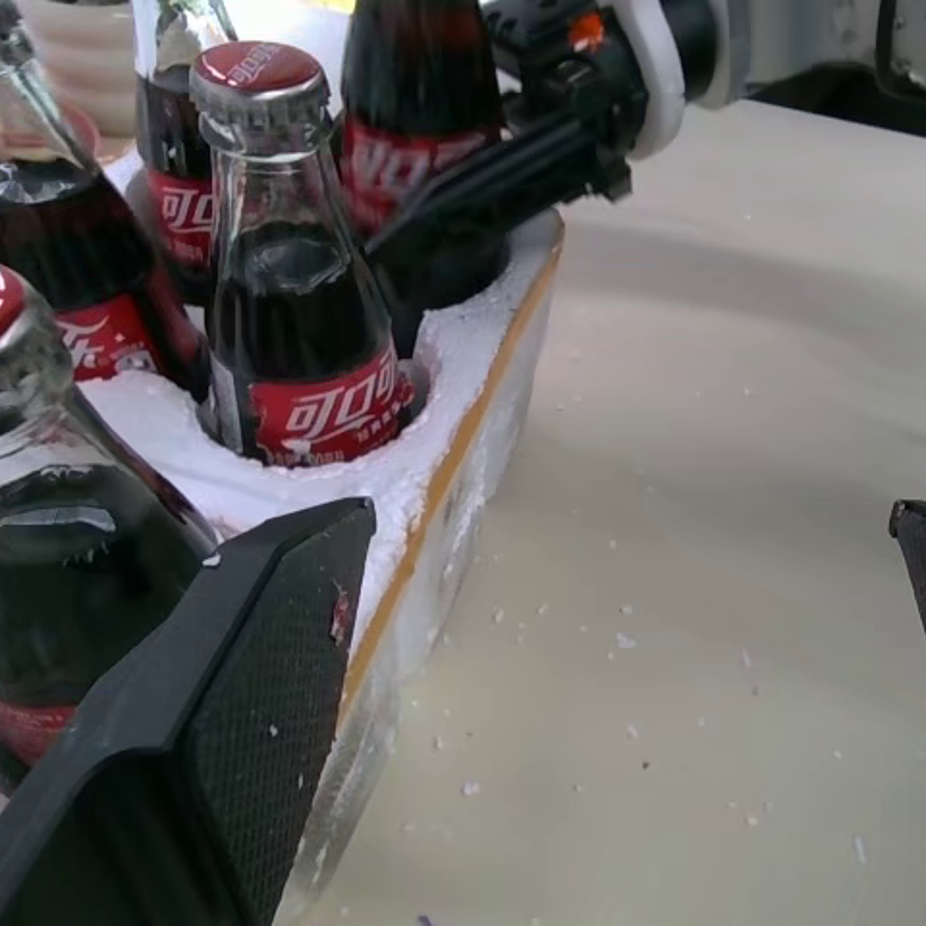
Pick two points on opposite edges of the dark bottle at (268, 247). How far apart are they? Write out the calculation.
Actual size ≈ 10.2 cm
Edge pixels: (207, 52), (335, 460)
Apparent size = √((335 − 207)² + (460 − 52)²) = 428 px
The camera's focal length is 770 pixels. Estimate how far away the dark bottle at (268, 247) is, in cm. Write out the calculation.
Distance from the camera = focal length × actual size ÷ apparent size = 770 × 10.2 ÷ 428 = 18.4 cm
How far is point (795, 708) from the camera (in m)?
0.269
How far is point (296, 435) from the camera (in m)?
0.203
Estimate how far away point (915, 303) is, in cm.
45.3
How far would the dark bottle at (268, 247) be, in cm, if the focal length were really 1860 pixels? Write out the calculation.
Distance from the camera = focal length × actual size ÷ apparent size = 1860 × 10.2 ÷ 428 = 44.3 cm
